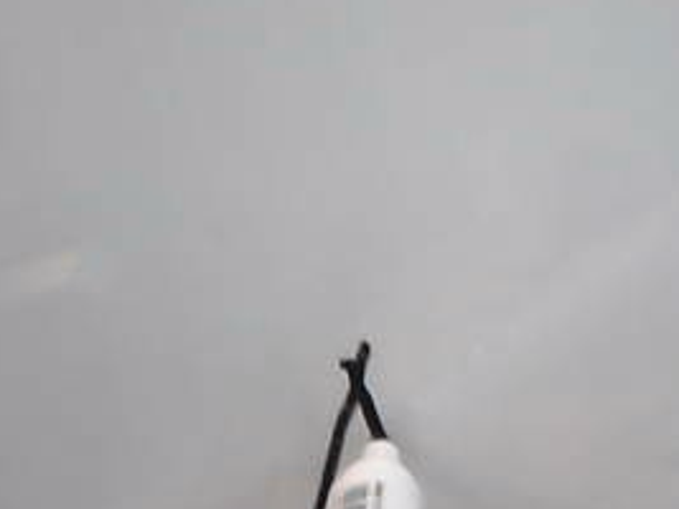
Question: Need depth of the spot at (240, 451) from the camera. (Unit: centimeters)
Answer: around 22.5cm

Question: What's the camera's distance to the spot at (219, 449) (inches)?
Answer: around 8.9in

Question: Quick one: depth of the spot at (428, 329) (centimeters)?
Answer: around 21.5cm

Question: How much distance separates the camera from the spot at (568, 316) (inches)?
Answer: around 8.2in

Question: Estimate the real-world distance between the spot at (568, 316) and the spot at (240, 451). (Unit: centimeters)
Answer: around 6.8cm

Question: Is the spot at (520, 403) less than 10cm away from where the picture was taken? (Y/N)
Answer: N

